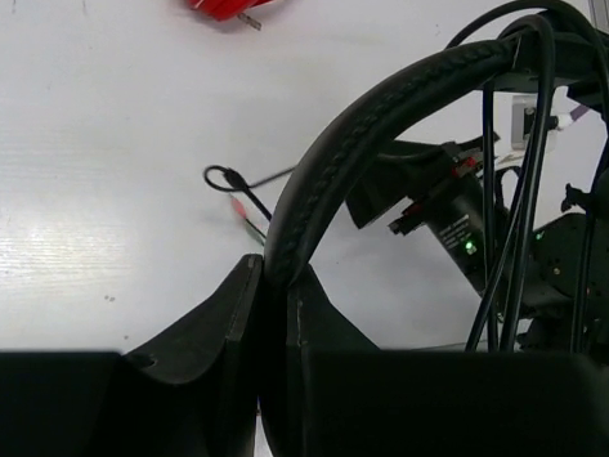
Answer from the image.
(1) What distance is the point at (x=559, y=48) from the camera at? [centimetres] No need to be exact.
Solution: 13 centimetres.
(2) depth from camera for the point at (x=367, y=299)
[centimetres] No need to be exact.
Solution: 58 centimetres.
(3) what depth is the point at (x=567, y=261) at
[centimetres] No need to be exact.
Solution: 33 centimetres.
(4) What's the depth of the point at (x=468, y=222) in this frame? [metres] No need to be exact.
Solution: 0.40 metres.
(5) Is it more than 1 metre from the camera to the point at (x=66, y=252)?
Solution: No.
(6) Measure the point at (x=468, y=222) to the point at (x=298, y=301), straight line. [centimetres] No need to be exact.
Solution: 32 centimetres.
